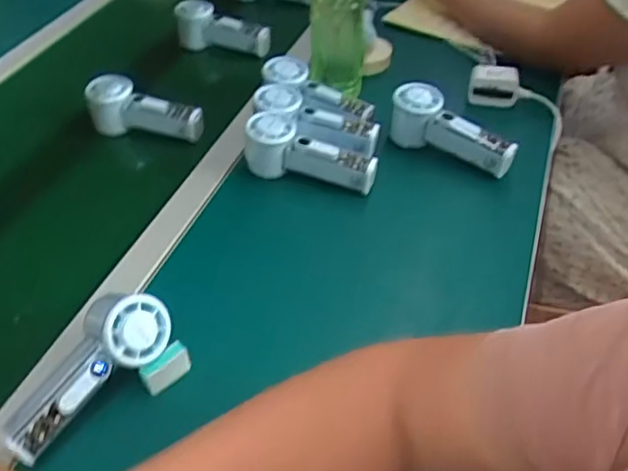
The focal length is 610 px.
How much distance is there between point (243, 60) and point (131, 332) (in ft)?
1.909

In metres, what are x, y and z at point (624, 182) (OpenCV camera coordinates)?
(0.460, -0.079, 0.937)

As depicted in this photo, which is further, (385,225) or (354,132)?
(385,225)

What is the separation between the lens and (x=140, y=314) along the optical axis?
485 millimetres

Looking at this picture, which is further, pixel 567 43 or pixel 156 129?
pixel 567 43

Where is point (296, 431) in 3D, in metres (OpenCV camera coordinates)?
(-0.010, 0.112, 0.350)

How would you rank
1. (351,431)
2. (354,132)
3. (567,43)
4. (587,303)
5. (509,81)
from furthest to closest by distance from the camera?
(587,303) → (567,43) → (509,81) → (354,132) → (351,431)

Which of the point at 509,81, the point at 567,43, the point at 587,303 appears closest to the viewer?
the point at 509,81

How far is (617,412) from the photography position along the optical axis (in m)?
0.270

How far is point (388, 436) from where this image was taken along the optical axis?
348 millimetres

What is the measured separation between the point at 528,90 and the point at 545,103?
28mm

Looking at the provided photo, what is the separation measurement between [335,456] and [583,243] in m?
0.678

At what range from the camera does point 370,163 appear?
2.171 ft

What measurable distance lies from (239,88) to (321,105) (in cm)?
33.8

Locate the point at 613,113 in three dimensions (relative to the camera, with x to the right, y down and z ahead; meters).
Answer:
(0.452, -0.184, 0.952)

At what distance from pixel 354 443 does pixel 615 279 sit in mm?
719

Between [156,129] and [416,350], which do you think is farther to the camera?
[156,129]

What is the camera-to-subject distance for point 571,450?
0.292 meters

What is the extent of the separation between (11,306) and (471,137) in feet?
2.854

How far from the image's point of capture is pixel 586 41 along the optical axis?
887 millimetres

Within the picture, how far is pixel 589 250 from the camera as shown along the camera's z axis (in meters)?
0.910

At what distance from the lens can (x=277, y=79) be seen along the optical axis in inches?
29.02

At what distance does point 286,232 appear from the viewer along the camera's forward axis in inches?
31.28
